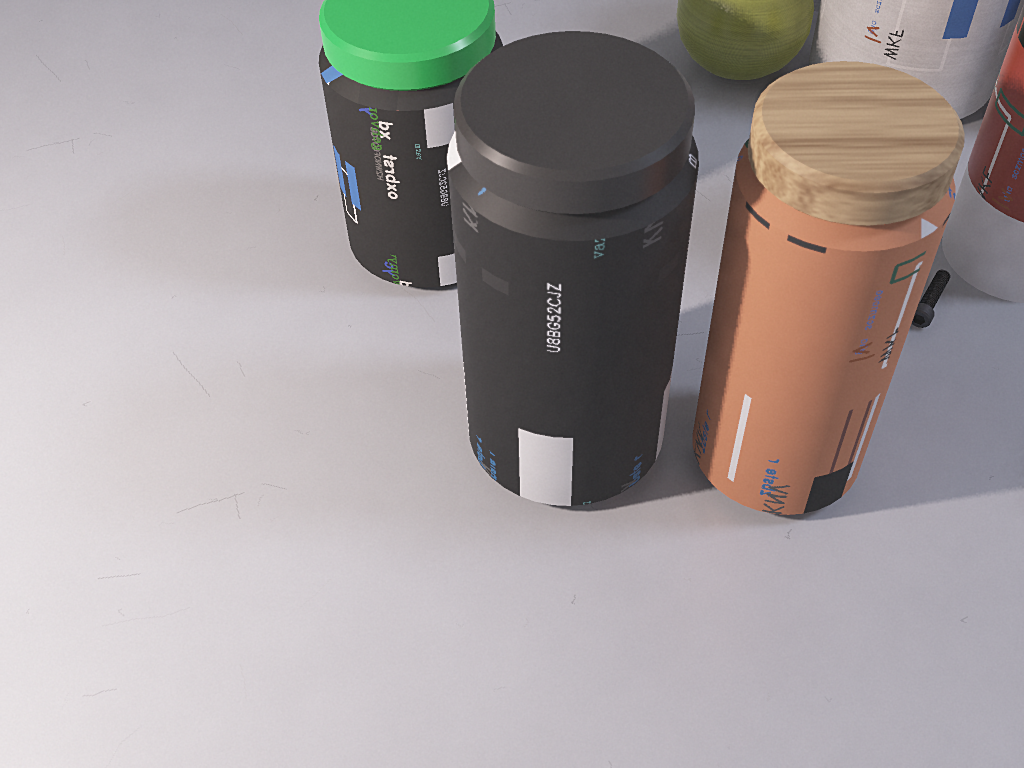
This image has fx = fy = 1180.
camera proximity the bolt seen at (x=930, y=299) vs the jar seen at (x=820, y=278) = jar
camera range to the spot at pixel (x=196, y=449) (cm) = 43.6
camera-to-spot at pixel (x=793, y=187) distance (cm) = 30.6
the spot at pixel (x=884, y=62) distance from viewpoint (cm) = 52.0
